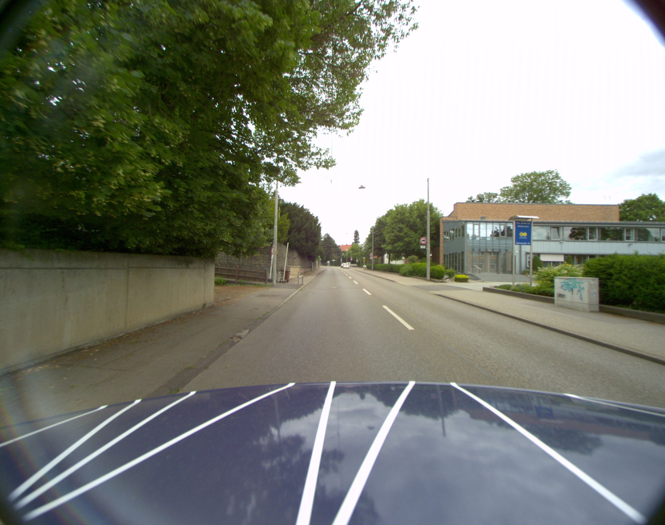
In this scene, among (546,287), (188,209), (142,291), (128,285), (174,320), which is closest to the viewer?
(188,209)

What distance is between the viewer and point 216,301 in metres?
9.38

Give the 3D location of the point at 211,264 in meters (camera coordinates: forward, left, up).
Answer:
(7.53, 3.93, 0.01)

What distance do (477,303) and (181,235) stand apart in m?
9.99

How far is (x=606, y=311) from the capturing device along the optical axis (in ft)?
23.3

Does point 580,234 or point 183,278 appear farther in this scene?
point 580,234

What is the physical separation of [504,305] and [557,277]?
3.25m

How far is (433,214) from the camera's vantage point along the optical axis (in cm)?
3207

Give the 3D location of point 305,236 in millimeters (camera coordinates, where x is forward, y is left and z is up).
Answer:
(28455, 3389, 3415)

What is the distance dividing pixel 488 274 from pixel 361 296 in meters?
18.6

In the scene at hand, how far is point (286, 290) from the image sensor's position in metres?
13.9

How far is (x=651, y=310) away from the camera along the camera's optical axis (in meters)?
6.56

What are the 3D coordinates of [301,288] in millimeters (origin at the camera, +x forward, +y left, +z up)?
(15239, 2081, -1513)

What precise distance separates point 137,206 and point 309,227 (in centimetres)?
2594

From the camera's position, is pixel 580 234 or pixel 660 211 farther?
pixel 660 211

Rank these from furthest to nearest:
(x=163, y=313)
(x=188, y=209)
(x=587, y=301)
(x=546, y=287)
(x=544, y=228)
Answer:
(x=544, y=228) > (x=546, y=287) > (x=587, y=301) > (x=163, y=313) > (x=188, y=209)

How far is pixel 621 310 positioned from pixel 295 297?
37.2 feet

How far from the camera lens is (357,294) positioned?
1148cm

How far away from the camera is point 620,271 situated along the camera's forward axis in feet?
22.9

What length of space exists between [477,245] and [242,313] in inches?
1004

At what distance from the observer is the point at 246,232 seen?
226 inches

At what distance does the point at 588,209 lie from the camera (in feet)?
97.9

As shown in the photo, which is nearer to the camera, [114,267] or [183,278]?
[114,267]
